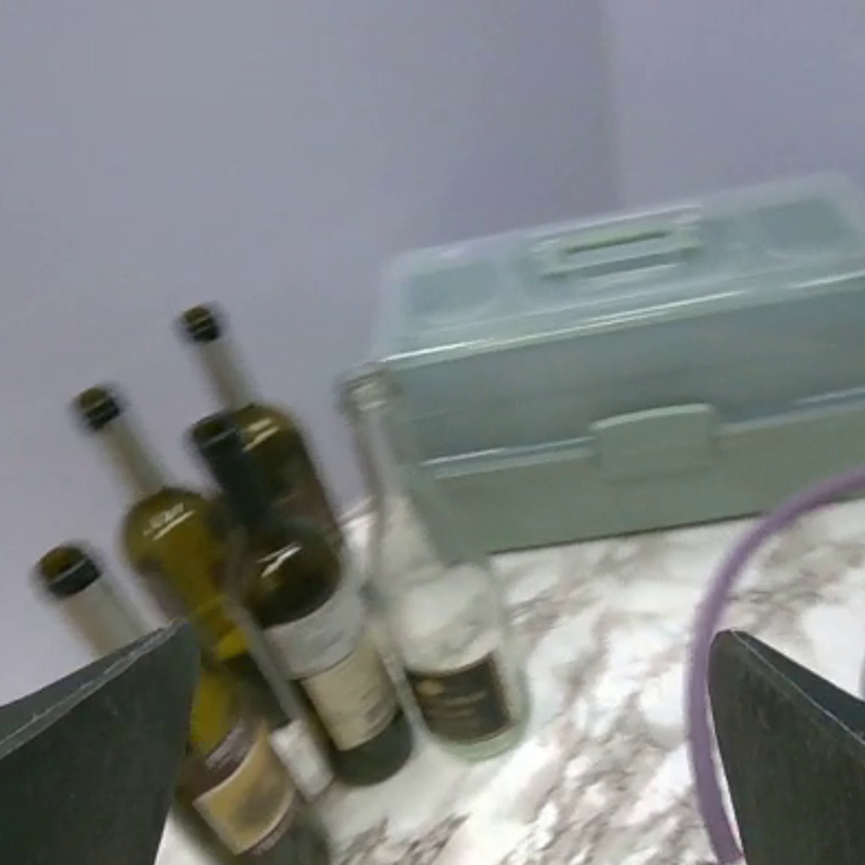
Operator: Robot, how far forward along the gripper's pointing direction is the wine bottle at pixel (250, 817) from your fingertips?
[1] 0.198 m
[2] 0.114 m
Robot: [2] 0.114 m
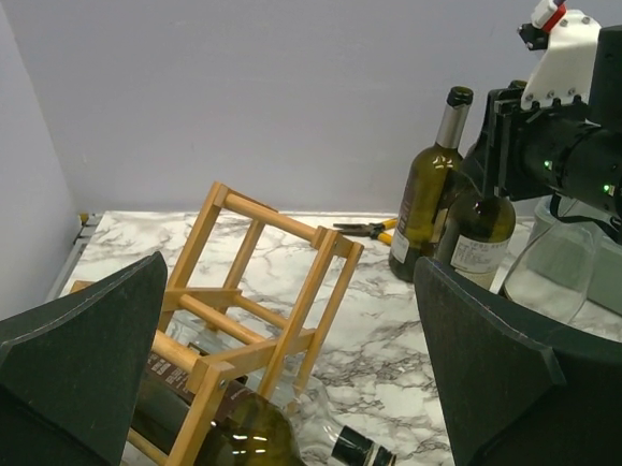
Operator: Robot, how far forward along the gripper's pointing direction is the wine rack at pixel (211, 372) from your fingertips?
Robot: 0.007 m.
